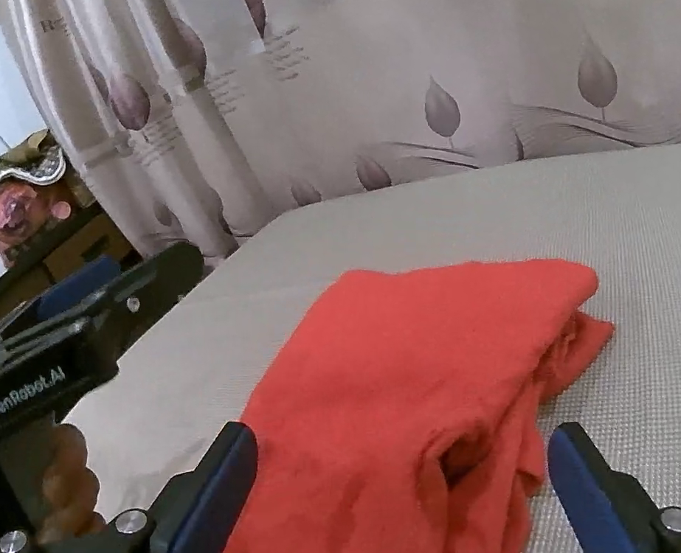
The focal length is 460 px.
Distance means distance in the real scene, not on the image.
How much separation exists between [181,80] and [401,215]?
0.53 m

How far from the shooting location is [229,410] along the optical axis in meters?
0.38

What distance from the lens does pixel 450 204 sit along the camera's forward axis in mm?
555

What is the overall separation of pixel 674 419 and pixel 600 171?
1.168 feet

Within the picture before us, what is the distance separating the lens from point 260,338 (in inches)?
18.65

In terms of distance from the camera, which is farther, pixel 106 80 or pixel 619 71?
pixel 106 80

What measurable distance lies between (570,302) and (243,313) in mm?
399

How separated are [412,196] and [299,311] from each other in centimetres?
26.0

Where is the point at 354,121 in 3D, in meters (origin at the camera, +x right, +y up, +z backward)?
(0.017, 0.246, -0.690)

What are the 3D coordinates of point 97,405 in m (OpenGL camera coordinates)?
(-0.328, -0.163, -0.522)

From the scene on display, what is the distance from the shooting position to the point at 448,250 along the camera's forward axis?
0.45m

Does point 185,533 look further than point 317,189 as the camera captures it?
No

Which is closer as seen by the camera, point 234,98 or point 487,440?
point 487,440

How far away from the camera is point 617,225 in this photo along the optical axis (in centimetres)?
35.2

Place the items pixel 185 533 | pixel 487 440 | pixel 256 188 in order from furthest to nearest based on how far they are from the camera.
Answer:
1. pixel 256 188
2. pixel 487 440
3. pixel 185 533

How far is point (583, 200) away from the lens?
413mm

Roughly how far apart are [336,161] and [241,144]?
20.0 cm

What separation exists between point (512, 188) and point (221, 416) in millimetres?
411

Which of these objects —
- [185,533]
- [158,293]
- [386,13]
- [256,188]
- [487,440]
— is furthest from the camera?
[256,188]

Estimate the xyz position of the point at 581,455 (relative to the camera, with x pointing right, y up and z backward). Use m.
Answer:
(0.053, -0.040, -0.085)

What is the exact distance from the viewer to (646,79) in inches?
16.48

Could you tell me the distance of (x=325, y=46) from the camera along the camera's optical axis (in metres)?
0.62

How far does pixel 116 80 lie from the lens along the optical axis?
849mm
